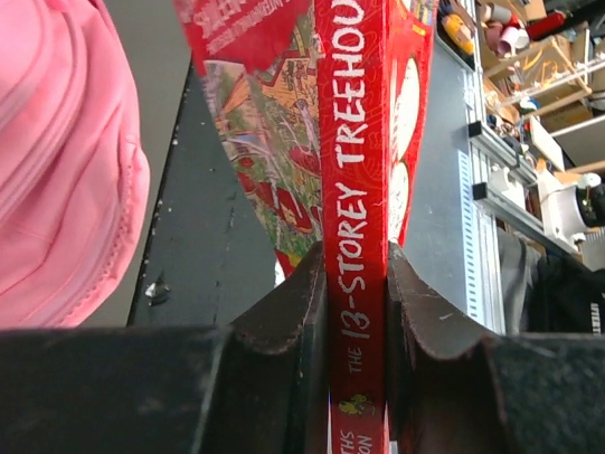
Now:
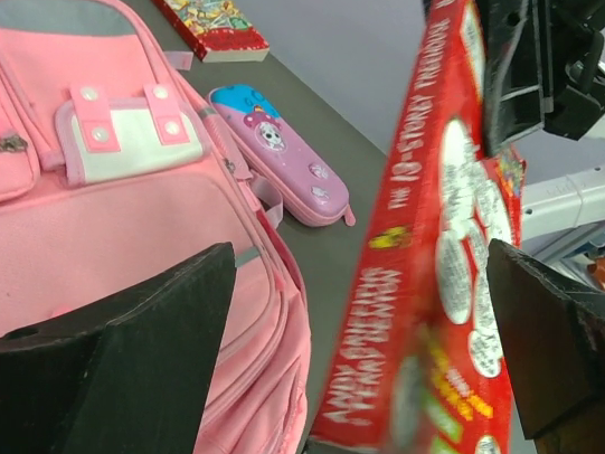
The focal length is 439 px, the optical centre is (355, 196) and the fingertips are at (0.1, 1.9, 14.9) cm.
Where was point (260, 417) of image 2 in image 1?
[81, 192]
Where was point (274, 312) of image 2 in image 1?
[62, 46]
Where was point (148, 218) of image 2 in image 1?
out of view
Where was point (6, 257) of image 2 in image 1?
out of view
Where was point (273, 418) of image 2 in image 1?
[102, 189]
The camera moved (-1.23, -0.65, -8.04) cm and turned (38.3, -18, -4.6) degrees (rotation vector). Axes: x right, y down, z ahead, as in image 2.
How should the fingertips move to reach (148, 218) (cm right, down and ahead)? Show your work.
Match in image 1: out of view, so can't triangulate
Depth by eye ≈ 32.2 cm
Right of the camera ≈ -15.4 cm
Down from the camera ≈ 1.6 cm
From the fingertips = (right, down, depth) - fingertips = (-15.4, 1.6, 32.2) - (0.1, 1.9, 14.9) = (-15.5, -0.3, 17.3) cm
Between the fingers? no
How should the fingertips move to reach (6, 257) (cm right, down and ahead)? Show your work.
Match in image 1: out of view, so can't triangulate
Depth by eye ≈ 25.0 cm
Right of the camera ≈ -20.2 cm
Down from the camera ≈ 3.5 cm
From the fingertips = (right, down, depth) - fingertips = (-20.2, 3.5, 25.0) - (0.1, 1.9, 14.9) = (-20.3, 1.6, 10.1) cm
Between the fingers? no
